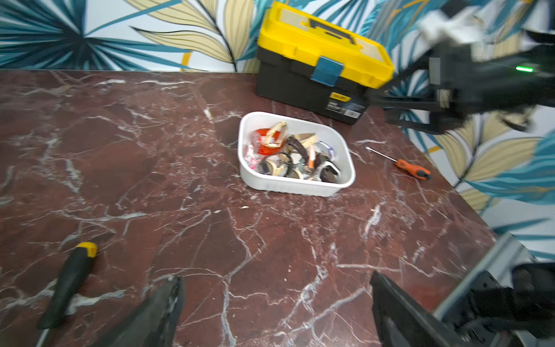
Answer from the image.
**Where's the screwdriver near (78, 265) relative to the claw, left or right?**
Left

**In a straight line, how far is the white storage box near (255, 121) from the fingertips in millimeters? A rough figure will do. Say it as you would aloud.**
Three hundred sixty millimetres

**How much farther forward along the gripper's pointing direction is the screwdriver near (78, 265) than the fingertips in millimeters? A rough figure will do. Say it as you would aloud.**
One hundred four millimetres

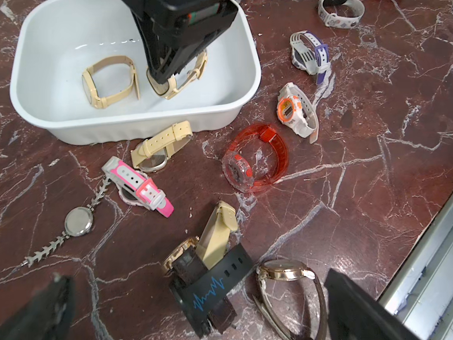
**Where's the pink watch near (131, 181) relative to the claw, left or right?**
Left

**In a straight line, how far is the beige watch near (100, 103) from the fingertips in millimeters? A rough figure will do. Say it as you would aloud.**
Two hundred fifty-one millimetres

**How much farther forward along the gripper's pointing direction is the pink watch near (131, 181) than the fingertips in millimeters? A rough figure will do. Say it as you would aloud.**
One hundred thirty-eight millimetres

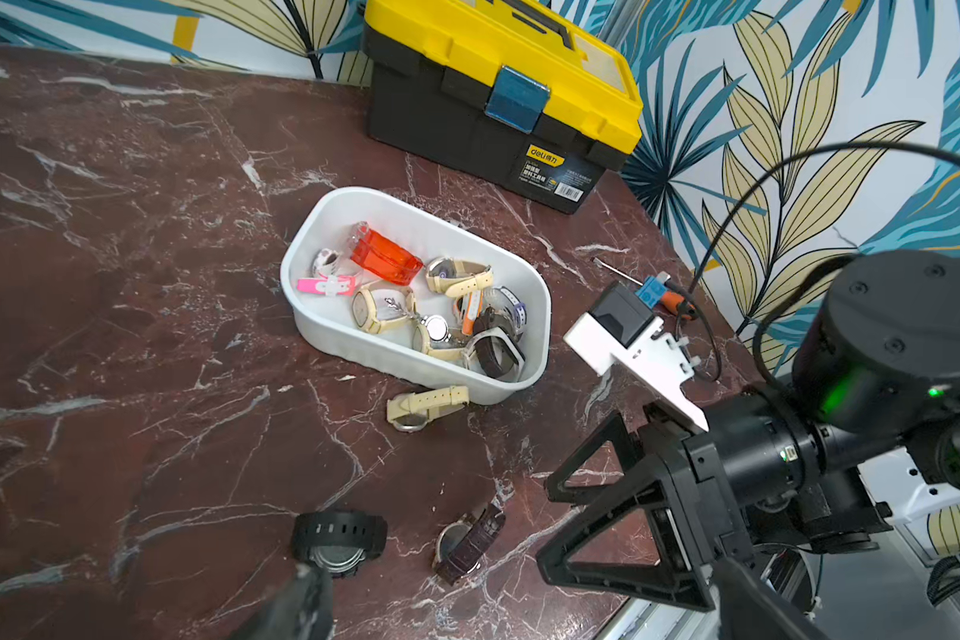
**Where's the beige watch near (454, 276) relative to the claw, left or right?**
Left

**In a straight line, how far is the white storage box near (422, 234) from the fingertips in millimeters? A rough figure will do. Say it as you would aloud.**
Three hundred ninety-eight millimetres

**How much farther forward along the gripper's pointing direction is the beige watch near (454, 276) than the fingertips in millimeters? A rough figure will do. Say it as you would aloud.**
Three hundred eighty-nine millimetres

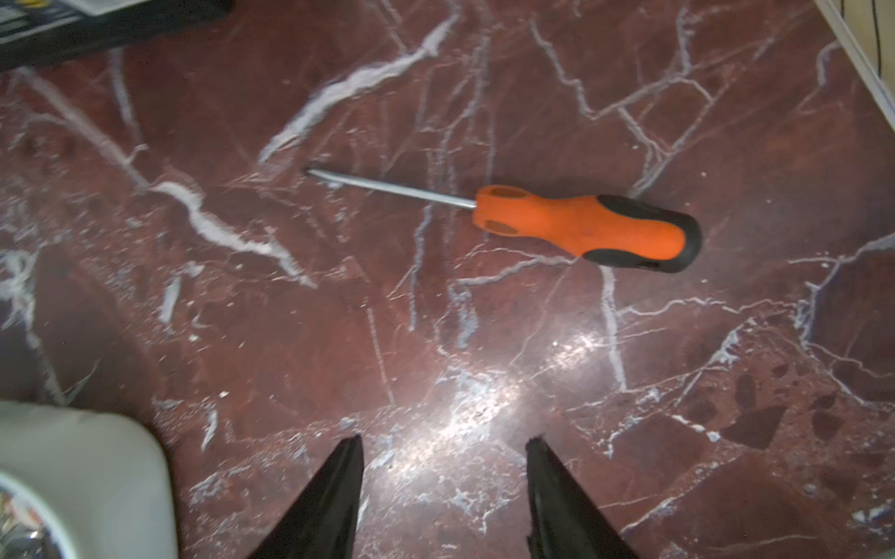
**Where's the orange screwdriver near (610, 229) relative to the claw, left or right?**
Right

**How much farther forward along the gripper's pointing direction is the orange screwdriver near (610, 229) than the fingertips in millimeters? A rough figure will do. Say it as you would aloud.**
Sixty-nine millimetres

